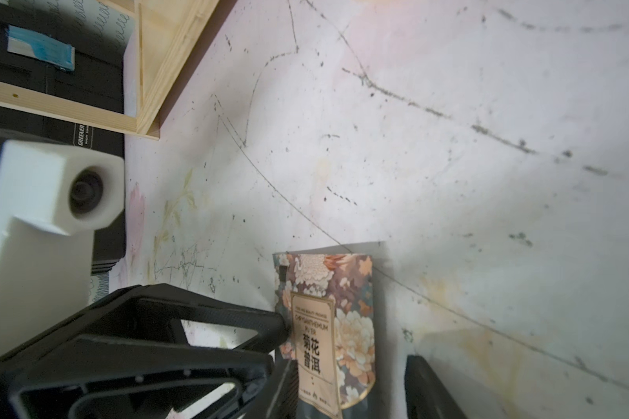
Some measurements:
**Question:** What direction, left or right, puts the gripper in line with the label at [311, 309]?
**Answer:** For the label at [311, 309], it's left.

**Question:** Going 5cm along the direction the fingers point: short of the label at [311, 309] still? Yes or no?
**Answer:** no

